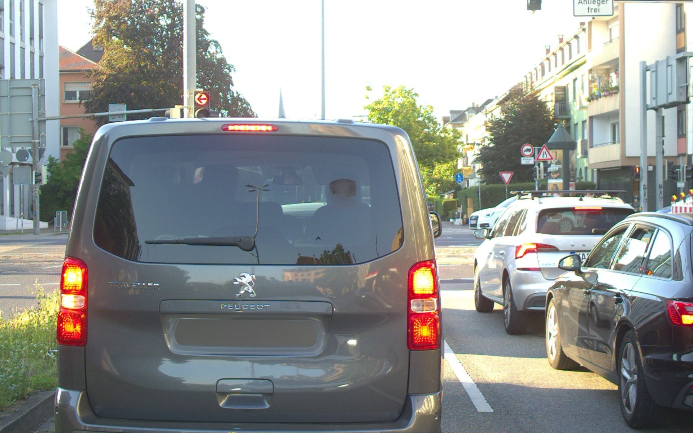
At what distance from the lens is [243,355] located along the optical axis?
5.56m

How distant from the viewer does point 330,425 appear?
551 cm

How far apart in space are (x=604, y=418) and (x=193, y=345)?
4.33 metres

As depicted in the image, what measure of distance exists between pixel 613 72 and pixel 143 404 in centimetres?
7044

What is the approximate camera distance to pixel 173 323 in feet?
18.2

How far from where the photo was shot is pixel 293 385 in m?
5.58

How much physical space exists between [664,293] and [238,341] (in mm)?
3460

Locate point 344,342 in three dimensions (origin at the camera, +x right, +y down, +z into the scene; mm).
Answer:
(0, 586, 5573)

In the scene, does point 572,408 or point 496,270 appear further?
point 496,270

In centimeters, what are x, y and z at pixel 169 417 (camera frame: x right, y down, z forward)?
(-79, 92, 555)

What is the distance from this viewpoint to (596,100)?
72.9 meters

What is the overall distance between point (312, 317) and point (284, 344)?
0.18 metres

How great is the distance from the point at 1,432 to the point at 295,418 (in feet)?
8.74

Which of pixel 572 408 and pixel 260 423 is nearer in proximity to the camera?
pixel 260 423

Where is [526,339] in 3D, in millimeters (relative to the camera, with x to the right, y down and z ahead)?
(2002, 1387, 13620)

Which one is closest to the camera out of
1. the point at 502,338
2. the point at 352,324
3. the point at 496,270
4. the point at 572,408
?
the point at 352,324

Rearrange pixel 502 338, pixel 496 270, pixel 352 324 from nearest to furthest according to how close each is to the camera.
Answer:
pixel 352 324
pixel 502 338
pixel 496 270

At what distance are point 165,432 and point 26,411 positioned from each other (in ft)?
9.55

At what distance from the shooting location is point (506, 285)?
14834 mm

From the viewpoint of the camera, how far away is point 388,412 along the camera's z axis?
221 inches

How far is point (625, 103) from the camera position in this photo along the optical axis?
6812cm

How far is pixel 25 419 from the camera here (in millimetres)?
7861
